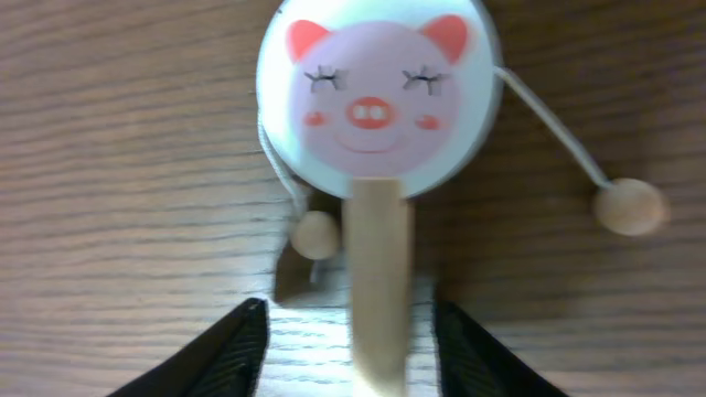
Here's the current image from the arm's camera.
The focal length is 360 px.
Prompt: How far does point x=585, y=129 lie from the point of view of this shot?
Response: 0.078 m

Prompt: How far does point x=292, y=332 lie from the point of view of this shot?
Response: 0.107 m

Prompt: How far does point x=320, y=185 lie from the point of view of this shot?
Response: 0.079 m

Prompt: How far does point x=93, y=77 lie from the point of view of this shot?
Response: 0.096 m

